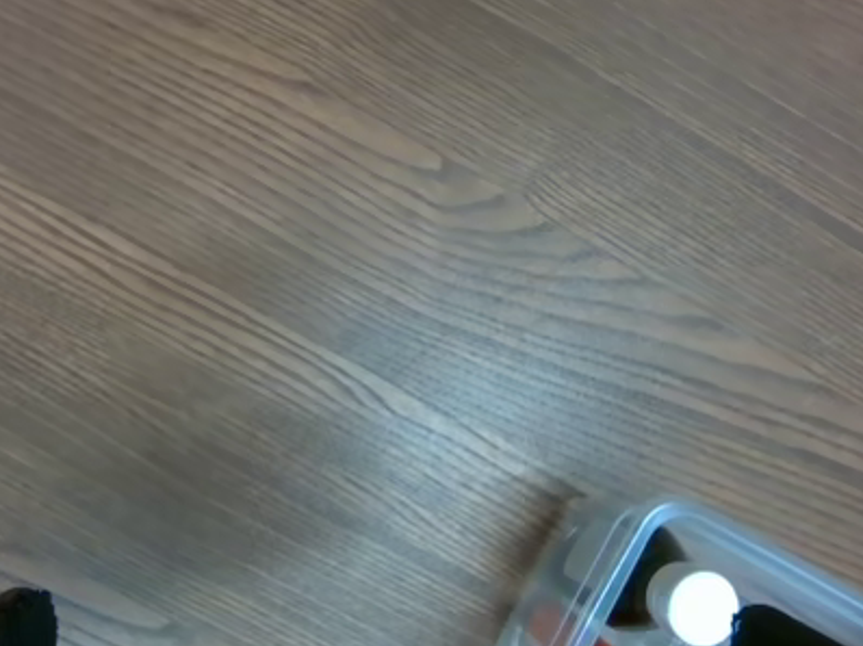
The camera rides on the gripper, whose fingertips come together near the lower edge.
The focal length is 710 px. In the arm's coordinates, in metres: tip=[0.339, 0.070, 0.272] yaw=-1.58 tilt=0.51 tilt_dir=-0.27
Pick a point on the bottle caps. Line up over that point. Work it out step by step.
Bottle caps: pixel (701, 608)
Where the gripper would land: (309, 464)
Gap right in the image ≈ 0.151 m
Gap up in the image ≈ -0.048 m
Image right, in the arm's axes = (cos(yaw), sin(yaw)) = (cos(-1.58), sin(-1.58)) = (-0.009, -1.000)
Image up, in the arm's axes = (-sin(yaw), cos(yaw)) = (1.000, -0.009)
Move = gap right × image right + gap up × image up = 0.151 × (-0.009, -1.000) + (-0.048) × (1.000, -0.009) = (-0.049, -0.151) m
Goal = tip + move = (0.339, 0.070) + (-0.049, -0.151) = (0.290, -0.081) m
Distance to move = √((-0.049)² + (-0.151)²) = 0.159 m
Already lined up (within 0.02 m)? 0.159 ≥ 0.02, so no
